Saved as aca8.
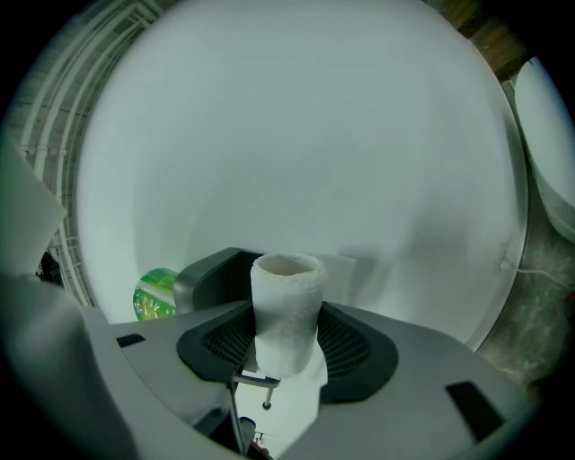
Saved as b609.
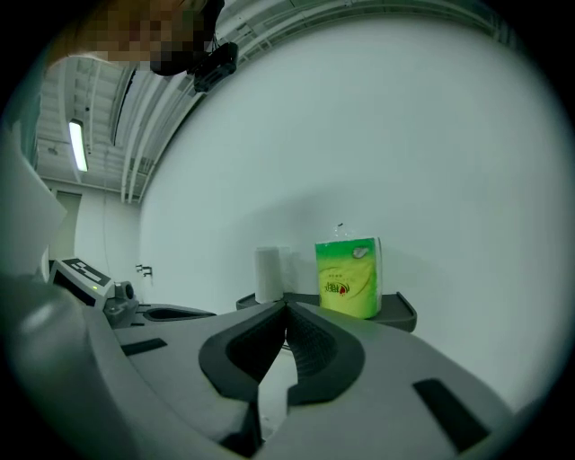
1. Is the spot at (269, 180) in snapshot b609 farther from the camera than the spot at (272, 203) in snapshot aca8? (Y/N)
Y.
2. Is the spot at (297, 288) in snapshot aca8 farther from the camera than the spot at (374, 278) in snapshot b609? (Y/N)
N.
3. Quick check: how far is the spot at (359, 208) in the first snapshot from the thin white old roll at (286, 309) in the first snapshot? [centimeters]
12.8 centimetres.
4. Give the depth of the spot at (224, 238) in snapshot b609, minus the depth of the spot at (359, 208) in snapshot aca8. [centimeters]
25.3 centimetres.
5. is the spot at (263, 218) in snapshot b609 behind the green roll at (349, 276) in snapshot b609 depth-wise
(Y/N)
Y.
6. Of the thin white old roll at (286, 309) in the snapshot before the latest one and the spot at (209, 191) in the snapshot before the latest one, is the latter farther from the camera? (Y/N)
Y.
